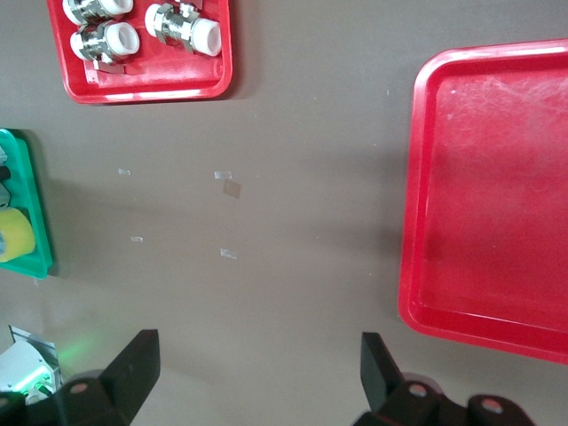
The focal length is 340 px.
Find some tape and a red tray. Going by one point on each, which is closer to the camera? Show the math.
Tape: pixel (16, 232), depth ≈ 72.9 cm
Red tray: pixel (484, 277), depth ≈ 41.2 cm
Depths: 41.2 < 72.9
Answer: red tray
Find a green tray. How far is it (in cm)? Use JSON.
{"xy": [34, 265], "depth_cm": 78.6}
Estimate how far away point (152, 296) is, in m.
0.677
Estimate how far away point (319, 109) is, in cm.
43.9
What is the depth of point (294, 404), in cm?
60.1
